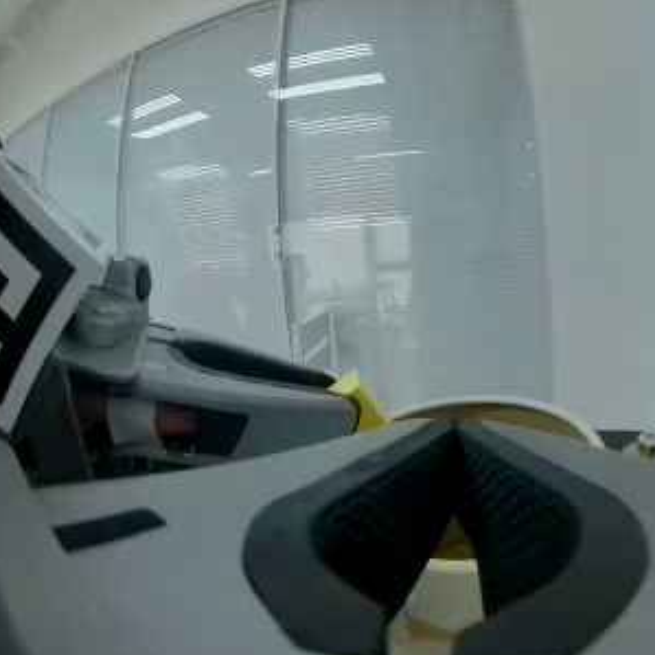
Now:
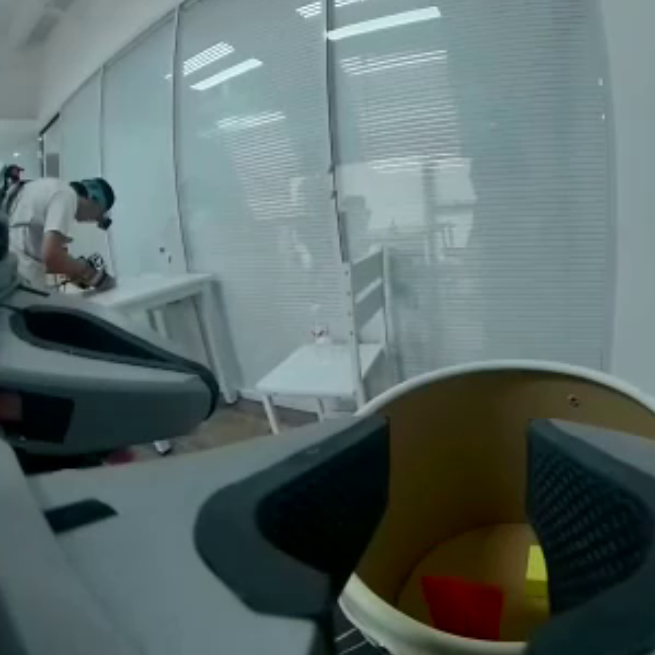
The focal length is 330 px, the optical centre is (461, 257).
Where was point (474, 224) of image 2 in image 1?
[414, 283]
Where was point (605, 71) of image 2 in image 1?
[534, 139]
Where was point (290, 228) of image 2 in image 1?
[231, 287]
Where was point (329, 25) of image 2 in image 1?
[281, 84]
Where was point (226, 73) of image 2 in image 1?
[172, 123]
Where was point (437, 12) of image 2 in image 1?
[382, 78]
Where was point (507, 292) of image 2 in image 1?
[449, 345]
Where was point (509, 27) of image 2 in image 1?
[448, 99]
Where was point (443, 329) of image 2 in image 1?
[388, 387]
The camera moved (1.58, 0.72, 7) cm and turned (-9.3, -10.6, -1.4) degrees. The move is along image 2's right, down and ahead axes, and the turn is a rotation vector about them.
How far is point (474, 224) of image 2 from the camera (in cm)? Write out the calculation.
In image 1: (414, 283)
Lens distortion: small
Corrected for the turn = (414, 283) rotated by (9.3, 10.6, 1.4) degrees = (476, 229)
Shift in y = 229 − 224 = 5 px, too small to triangulate
Depth ≈ 124.7 cm
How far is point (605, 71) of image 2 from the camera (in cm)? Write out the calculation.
In image 1: (534, 139)
Lens distortion: too large to triangulate
Depth ≈ 103.6 cm
